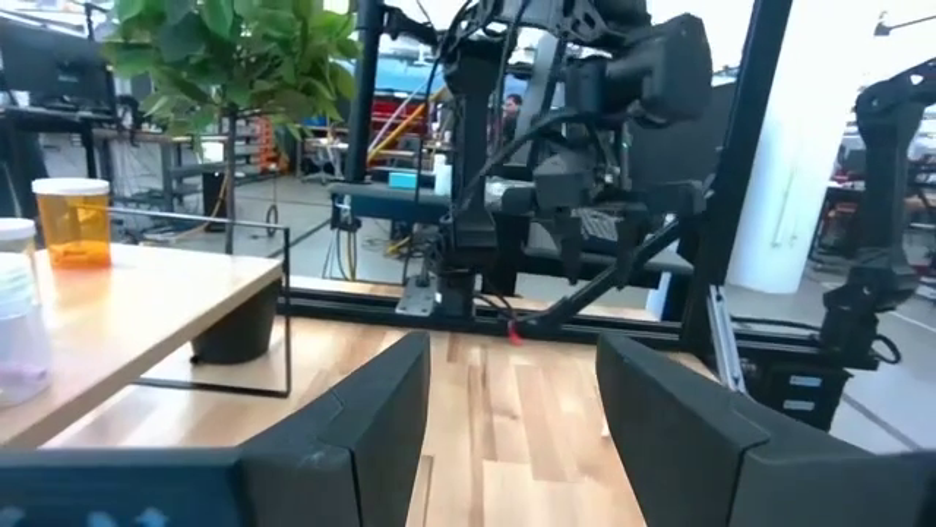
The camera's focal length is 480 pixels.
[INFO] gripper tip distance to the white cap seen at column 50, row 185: 42.1 centimeters
